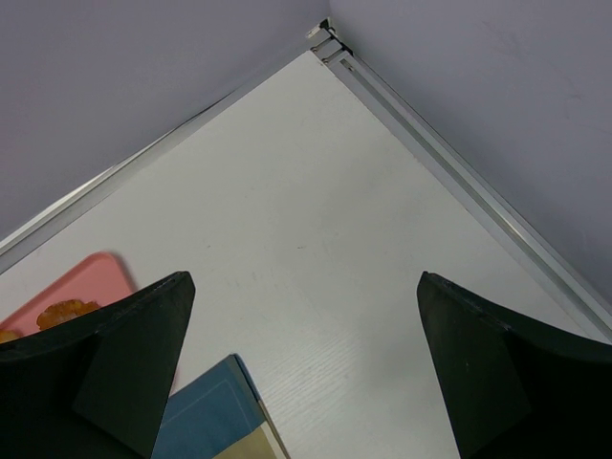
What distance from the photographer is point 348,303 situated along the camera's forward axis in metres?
0.43

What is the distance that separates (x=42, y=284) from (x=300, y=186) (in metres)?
0.39

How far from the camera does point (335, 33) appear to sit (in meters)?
0.57

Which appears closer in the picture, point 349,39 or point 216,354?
point 216,354

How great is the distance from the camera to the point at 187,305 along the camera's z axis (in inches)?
5.72

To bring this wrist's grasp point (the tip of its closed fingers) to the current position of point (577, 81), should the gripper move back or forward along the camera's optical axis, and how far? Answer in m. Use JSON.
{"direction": "forward", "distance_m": 0.135}

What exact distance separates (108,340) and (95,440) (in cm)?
2.2

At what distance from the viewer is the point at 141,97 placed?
1.635 feet

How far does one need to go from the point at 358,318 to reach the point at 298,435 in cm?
13.7

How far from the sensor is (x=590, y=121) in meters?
0.30

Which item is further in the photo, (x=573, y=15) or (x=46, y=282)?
(x=46, y=282)

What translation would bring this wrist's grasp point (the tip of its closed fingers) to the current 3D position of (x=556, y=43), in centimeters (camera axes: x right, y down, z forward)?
(19.0, -15.9, 13.1)

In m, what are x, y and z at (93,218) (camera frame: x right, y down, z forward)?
(-0.305, -0.014, 0.546)

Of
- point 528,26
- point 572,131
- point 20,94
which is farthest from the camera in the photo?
point 20,94

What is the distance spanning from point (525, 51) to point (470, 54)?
0.06m

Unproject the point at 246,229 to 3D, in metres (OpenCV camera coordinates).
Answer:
(-0.072, 0.002, 0.486)

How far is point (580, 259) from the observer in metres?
0.40

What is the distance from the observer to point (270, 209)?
0.49 m

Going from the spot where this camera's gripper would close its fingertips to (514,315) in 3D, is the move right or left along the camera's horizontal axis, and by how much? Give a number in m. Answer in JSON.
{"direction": "right", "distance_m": 0.054}

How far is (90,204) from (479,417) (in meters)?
0.59

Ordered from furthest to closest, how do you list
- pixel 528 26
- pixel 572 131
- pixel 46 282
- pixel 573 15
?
pixel 46 282 → pixel 572 131 → pixel 528 26 → pixel 573 15

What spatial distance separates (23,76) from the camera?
40.2cm

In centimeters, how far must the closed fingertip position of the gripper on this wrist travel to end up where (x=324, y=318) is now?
29.2

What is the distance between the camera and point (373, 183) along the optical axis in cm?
46.9

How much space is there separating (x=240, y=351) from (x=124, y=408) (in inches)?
13.95

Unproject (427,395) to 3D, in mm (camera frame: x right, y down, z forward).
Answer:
(127, 170, 380)
